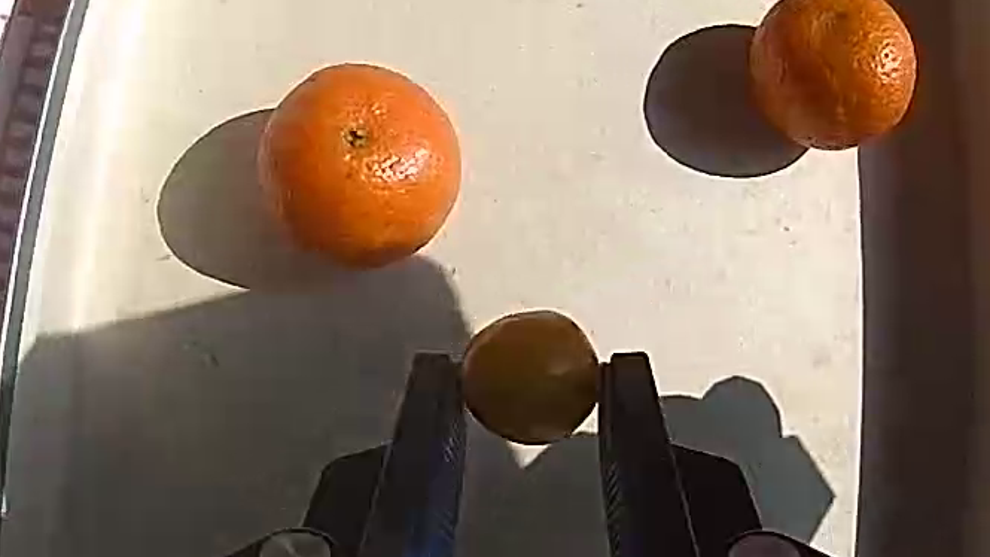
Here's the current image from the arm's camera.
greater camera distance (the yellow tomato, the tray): the tray
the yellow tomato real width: 19 mm
